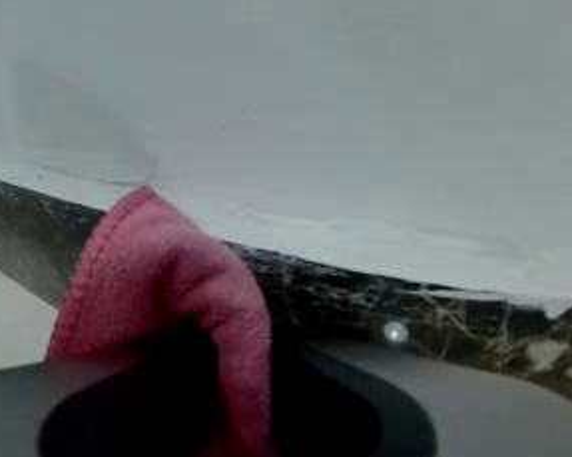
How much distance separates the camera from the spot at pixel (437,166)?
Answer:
8.0 cm
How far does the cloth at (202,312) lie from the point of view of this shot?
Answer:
9.6 cm
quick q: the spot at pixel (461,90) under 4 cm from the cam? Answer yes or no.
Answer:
no
